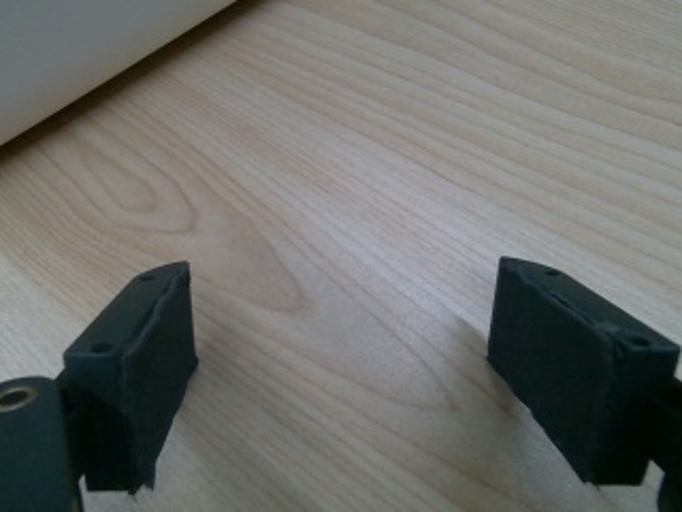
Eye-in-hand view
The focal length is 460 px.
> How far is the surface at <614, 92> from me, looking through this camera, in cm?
I'd say 16.1 cm.
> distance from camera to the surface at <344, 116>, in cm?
Around 14.9 cm.
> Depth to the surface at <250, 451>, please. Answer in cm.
Roughly 9.7 cm from the viewpoint.
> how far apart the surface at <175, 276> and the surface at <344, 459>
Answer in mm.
The distance is about 52 mm.
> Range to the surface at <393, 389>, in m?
The camera is 0.106 m from the surface at <393, 389>.
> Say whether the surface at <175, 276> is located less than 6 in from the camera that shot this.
Yes.
